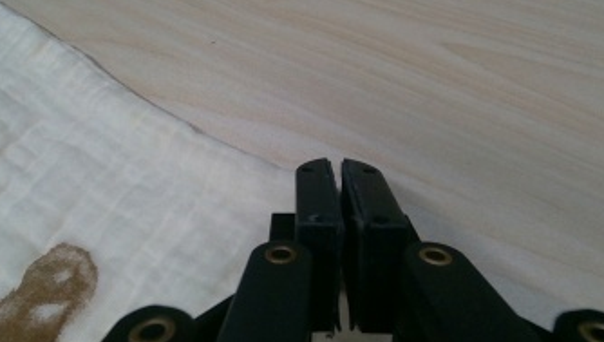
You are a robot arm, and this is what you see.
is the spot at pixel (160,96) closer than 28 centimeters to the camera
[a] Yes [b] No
[a]
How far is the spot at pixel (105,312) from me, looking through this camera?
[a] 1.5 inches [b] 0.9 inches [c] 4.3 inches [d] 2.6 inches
[c]
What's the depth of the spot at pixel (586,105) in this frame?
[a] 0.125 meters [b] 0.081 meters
[a]
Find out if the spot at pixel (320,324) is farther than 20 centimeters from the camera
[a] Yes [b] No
[b]
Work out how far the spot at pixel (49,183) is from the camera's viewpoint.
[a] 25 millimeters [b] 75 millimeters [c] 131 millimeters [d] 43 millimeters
[c]
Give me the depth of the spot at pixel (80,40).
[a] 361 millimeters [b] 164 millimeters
[b]
